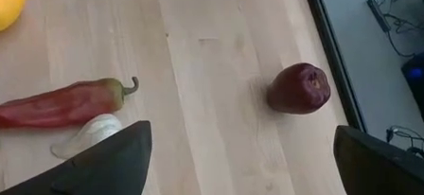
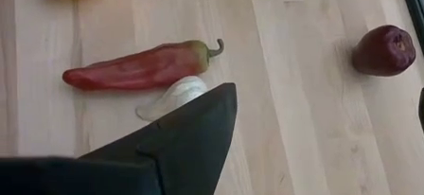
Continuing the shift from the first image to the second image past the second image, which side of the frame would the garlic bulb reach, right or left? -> right
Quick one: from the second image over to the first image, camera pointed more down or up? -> up
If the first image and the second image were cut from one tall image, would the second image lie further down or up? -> down
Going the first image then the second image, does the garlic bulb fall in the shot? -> no
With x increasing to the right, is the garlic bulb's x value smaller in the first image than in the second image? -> yes
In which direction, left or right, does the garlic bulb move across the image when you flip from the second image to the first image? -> left
